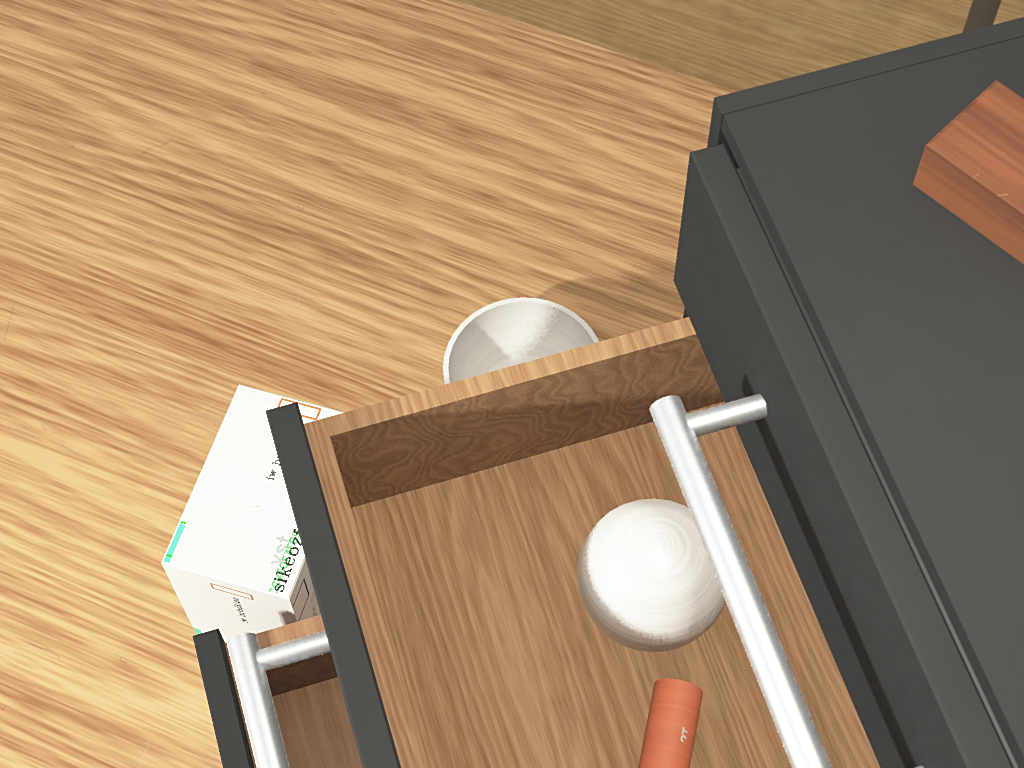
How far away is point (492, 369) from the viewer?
102.5 cm

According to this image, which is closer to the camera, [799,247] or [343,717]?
[799,247]

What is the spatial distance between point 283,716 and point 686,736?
274 millimetres

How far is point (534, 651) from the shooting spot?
0.646 m

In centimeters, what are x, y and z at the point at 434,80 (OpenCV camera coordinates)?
(-5.2, -20.4, 113.9)

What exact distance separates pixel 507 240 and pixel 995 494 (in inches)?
24.54

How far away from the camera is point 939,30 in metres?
2.092

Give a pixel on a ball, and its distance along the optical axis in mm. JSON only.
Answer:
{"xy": [648, 577], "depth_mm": 602}

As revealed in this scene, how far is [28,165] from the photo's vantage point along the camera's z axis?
1110 millimetres

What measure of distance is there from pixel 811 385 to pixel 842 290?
0.102ft

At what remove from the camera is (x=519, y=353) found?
1029 mm

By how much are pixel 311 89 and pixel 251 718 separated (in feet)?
2.072

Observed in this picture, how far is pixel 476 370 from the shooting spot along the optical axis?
3.346ft

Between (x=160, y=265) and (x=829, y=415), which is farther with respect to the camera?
(x=160, y=265)

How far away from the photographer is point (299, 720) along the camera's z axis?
82.1cm

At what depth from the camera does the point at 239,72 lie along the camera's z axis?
1145 millimetres

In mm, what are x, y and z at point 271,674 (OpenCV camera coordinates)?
(-114, 138, 802)

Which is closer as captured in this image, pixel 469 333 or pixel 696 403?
pixel 696 403
